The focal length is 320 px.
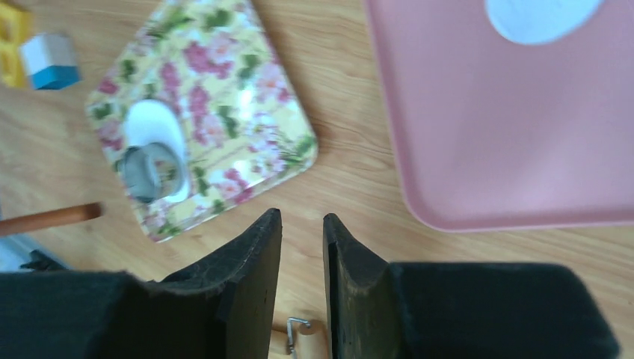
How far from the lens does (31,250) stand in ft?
2.220

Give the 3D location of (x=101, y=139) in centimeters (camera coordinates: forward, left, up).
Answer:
(42.6, 28.5, 5.1)

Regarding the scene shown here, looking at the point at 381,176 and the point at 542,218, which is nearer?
the point at 542,218

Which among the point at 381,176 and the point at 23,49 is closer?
the point at 381,176

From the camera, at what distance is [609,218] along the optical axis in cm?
20.7

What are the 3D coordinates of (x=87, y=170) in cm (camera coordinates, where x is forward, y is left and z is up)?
(49.2, 35.0, 1.2)

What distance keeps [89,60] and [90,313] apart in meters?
0.508

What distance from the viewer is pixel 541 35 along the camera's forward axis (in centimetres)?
19.9

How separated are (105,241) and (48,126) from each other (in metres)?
0.208

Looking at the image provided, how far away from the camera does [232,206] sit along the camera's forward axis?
34.3cm

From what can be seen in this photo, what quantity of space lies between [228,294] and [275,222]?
60mm

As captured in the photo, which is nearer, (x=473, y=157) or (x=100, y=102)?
(x=473, y=157)

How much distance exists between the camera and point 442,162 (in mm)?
246

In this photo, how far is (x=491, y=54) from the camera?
0.702 ft

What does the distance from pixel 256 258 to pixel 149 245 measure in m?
0.440

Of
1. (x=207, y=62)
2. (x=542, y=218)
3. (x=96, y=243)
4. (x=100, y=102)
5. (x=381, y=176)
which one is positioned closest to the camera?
(x=542, y=218)

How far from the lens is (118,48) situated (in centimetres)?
39.0

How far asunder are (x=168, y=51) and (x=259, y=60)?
12.2cm

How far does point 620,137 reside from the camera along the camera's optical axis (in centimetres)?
19.5

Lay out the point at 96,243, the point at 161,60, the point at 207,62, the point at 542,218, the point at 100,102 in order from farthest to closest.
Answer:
the point at 96,243 > the point at 100,102 > the point at 161,60 > the point at 207,62 > the point at 542,218

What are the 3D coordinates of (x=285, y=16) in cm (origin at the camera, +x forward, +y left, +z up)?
(27.8, 2.4, 14.1)

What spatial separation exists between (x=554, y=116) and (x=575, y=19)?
5.7cm

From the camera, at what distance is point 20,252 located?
0.699 metres
